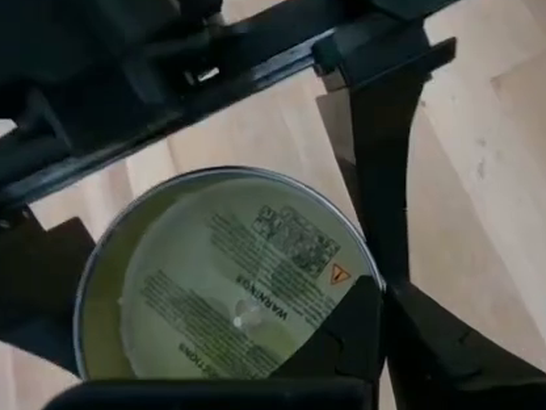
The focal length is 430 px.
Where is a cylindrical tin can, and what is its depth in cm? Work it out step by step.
Pixel: (231, 258)
Edge pixels: (84, 273), (376, 271)
Span in the image = sqrt((376 - 84)^2 + (273 - 271)^2) = 292 px
True span ≈ 8.0 cm
Depth = focal length * true span / span in the image = 430 * 8.0 / 292 = 11.8 cm
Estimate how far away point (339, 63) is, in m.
0.106
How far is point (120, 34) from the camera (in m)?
0.082
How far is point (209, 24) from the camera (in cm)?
10.0
